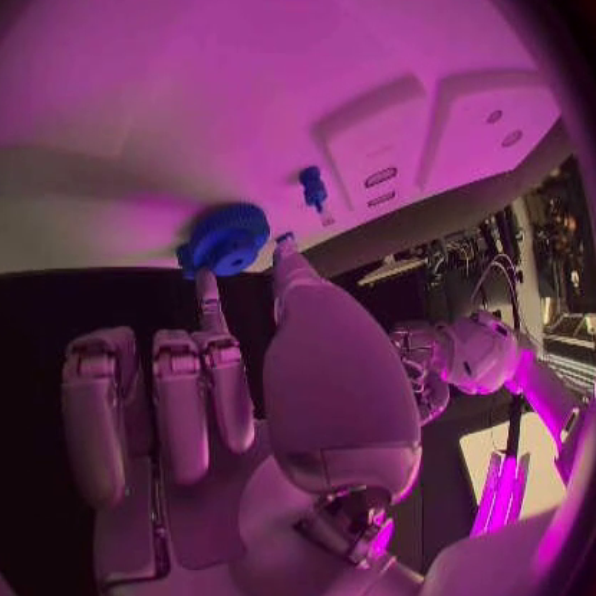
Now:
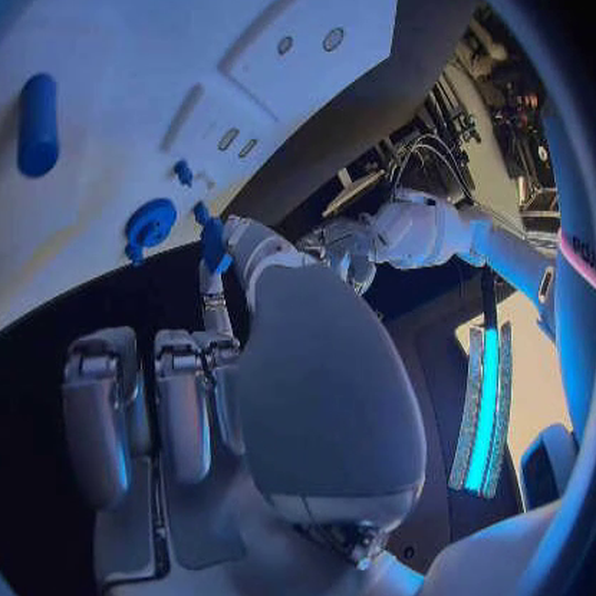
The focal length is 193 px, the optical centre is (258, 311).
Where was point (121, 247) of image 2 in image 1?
[169, 243]
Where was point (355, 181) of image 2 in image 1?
[398, 261]
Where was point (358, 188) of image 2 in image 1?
[397, 269]
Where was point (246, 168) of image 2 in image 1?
[353, 220]
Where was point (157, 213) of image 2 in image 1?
[249, 225]
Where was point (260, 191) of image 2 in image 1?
[340, 248]
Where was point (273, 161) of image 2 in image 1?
[375, 224]
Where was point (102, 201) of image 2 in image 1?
[178, 154]
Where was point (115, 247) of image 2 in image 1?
[163, 242]
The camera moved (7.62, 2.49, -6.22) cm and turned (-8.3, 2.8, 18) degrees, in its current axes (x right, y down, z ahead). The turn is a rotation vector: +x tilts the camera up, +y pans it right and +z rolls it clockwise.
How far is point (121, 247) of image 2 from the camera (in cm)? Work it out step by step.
Same point in image 1: (169, 243)
Lens distortion: too large to triangulate
Depth by eye ≈ 19.1 cm
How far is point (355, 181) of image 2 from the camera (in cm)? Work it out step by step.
Same point in image 1: (398, 261)
Lens distortion: too large to triangulate
Depth by eye ≈ 126.2 cm
